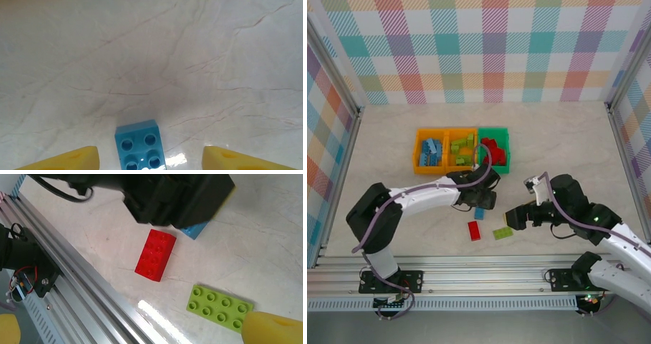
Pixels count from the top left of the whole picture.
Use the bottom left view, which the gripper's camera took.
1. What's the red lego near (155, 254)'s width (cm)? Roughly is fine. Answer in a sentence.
The span of the red lego near (155, 254) from edge to edge is 4 cm.
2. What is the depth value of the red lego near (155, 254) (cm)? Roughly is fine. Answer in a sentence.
Seen from the camera, the red lego near (155, 254) lies at a depth of 29 cm.
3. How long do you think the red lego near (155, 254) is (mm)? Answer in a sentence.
In the real world, the longest dimension of the red lego near (155, 254) is about 63 mm.
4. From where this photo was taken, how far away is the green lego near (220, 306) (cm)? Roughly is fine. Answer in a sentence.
Seen from the camera, the green lego near (220, 306) lies at a depth of 24 cm.
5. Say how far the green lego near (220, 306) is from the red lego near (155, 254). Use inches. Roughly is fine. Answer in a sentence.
Going straight from the green lego near (220, 306) to the red lego near (155, 254) covers 4 in.
